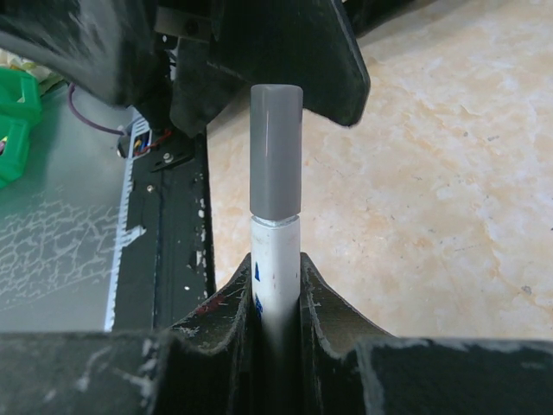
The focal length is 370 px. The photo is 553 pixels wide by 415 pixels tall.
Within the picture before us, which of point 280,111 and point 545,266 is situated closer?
point 280,111

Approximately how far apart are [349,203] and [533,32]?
11.35 inches

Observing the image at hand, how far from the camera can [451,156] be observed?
1.191ft

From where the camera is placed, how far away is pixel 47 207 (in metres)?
0.585

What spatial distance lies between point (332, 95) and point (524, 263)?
267 mm

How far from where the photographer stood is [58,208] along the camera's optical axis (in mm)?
571

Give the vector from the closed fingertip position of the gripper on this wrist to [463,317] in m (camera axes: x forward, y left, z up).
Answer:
(0.135, -0.144, -0.064)

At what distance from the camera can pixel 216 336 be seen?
72mm

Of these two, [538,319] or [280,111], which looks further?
[538,319]

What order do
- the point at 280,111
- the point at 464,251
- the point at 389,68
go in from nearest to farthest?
the point at 280,111
the point at 464,251
the point at 389,68

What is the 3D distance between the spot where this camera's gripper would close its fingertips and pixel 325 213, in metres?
0.243

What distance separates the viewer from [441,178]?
1.162 feet

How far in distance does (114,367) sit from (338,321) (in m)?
0.058

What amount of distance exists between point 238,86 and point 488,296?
1.250 ft

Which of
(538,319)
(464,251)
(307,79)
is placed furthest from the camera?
(464,251)

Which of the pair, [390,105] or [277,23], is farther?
[390,105]

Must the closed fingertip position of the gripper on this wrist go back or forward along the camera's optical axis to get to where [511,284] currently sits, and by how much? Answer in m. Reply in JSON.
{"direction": "forward", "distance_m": 0.133}

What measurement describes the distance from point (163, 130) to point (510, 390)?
57.5 cm

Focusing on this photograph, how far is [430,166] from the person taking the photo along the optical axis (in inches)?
14.43

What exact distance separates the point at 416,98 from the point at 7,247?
1.996 feet

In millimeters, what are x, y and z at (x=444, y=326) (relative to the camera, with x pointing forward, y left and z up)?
(286, -132, -93)

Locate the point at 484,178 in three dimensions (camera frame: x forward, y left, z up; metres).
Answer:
(0.337, -0.192, 0.027)

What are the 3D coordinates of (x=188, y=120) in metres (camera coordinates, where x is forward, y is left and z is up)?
(0.512, 0.119, 0.118)

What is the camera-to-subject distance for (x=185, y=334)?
7.3cm

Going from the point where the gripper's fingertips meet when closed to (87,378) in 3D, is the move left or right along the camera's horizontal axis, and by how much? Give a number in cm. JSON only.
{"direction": "left", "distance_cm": 1.8}

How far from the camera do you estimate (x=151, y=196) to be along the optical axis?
50.2 cm

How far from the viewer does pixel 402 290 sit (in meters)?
0.314
